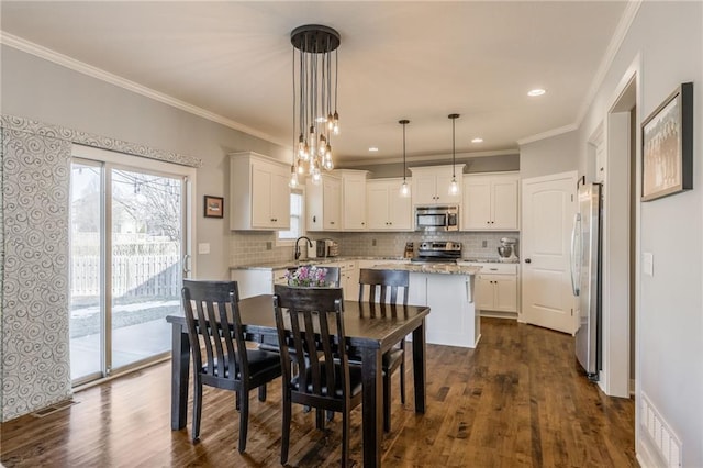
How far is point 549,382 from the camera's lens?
3531 mm

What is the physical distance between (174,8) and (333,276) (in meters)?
2.22

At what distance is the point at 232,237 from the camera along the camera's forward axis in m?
5.08

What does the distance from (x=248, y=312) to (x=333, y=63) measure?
2.11 metres

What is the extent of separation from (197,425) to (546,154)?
5.37 metres

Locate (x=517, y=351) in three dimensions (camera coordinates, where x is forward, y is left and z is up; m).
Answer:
(4.52, -1.88, -1.32)

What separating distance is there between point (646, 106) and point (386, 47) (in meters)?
1.74

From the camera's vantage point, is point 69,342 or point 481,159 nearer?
point 69,342

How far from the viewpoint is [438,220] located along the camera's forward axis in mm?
6820

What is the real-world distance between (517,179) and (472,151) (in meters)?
0.91

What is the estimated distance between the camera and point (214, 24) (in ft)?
8.88

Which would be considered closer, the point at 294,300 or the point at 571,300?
the point at 294,300

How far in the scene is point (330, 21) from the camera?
266cm

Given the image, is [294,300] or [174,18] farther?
[174,18]

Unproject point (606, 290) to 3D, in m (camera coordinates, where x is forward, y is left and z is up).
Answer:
(3.20, -2.04, -0.45)

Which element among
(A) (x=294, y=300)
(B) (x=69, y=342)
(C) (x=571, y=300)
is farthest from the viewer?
(C) (x=571, y=300)

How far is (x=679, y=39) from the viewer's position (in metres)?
1.82

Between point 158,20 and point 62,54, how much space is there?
1121 mm

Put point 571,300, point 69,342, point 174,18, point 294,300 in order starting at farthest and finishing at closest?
point 571,300
point 69,342
point 174,18
point 294,300

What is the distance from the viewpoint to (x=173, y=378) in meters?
2.69

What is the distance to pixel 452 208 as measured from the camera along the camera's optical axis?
677 cm

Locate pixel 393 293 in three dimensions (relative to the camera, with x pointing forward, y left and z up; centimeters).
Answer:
(321, -34, -48)

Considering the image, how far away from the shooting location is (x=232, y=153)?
5027mm
